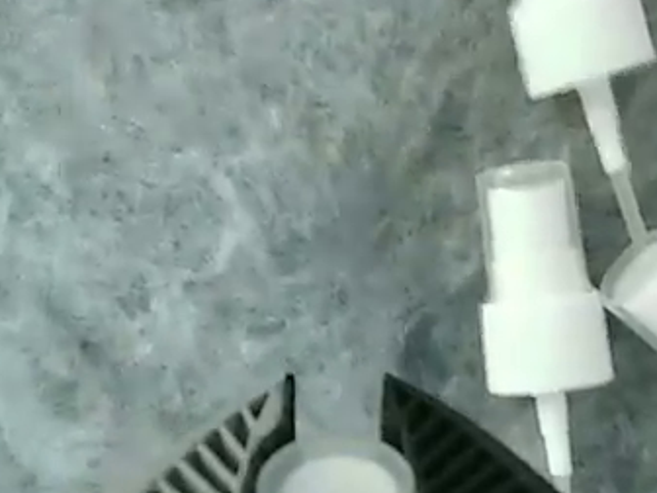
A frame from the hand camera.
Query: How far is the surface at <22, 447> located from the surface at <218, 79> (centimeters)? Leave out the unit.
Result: 8.0
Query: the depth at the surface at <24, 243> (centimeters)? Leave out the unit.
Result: 17.5
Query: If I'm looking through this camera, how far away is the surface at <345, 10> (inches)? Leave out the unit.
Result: 6.6
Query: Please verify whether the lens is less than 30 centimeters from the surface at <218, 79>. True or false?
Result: true
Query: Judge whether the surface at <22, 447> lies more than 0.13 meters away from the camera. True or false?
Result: true
